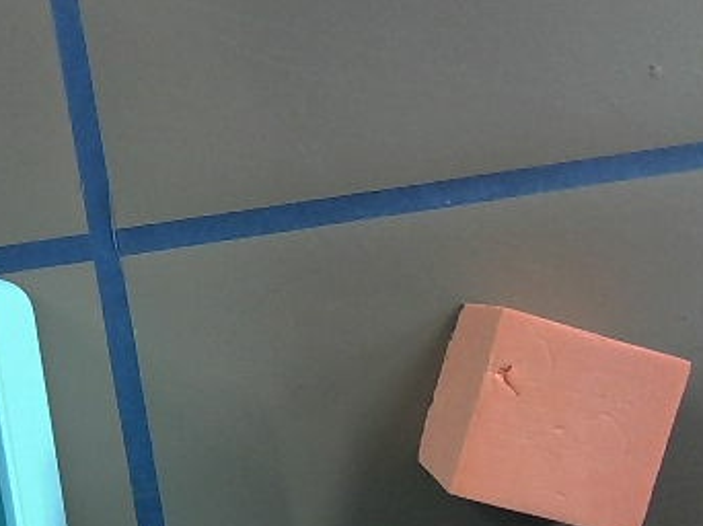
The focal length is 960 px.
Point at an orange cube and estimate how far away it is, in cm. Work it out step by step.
Location: (549, 420)
Endpoints: (437, 388), (662, 453)
Apparent size = √((662 − 437)² + (453 − 388)²) = 234 px
Physical size ≈ 7.7 cm
Distance from the camera = focal length × physical size / apparent size = 960 × 7.7 / 234 = 31.6 cm
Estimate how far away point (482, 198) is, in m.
0.349
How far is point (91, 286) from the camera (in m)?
0.346
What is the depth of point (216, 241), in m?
0.346
